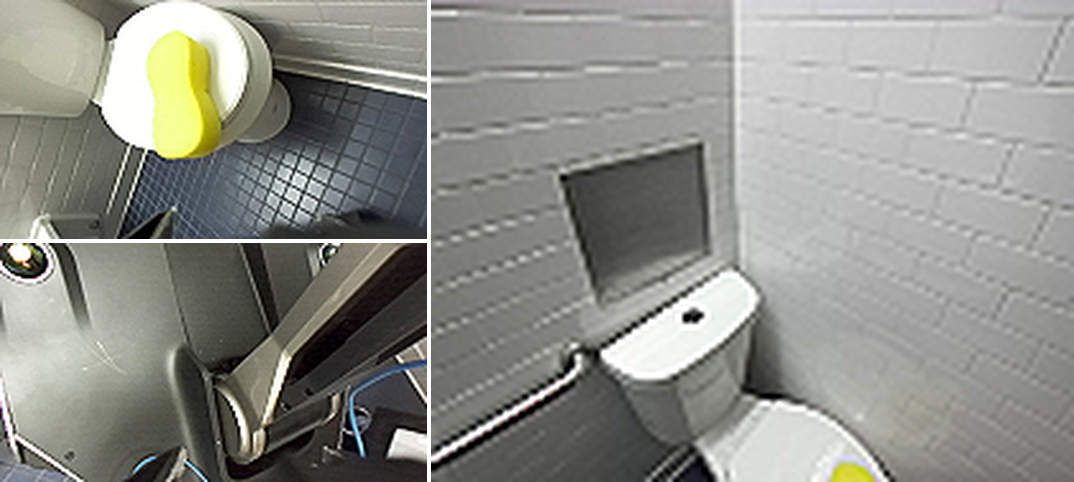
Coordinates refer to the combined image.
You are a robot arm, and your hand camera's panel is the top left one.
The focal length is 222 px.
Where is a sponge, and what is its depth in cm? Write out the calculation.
Position in the image: (184, 95)
Edge pixels: (179, 30), (188, 155)
Size in pixels = sqrt((188 - 179)^2 + (155 - 30)^2) = 125 px
True size: about 22.4 cm
Distance from the camera = focal length * true size / size in pixels = 222 * 22.4 / 125 = 39.8 cm
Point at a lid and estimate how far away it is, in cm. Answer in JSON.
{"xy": [128, 82], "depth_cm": 60.4}
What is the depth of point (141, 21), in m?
0.571
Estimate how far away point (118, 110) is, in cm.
61.5
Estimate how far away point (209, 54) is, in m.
0.432
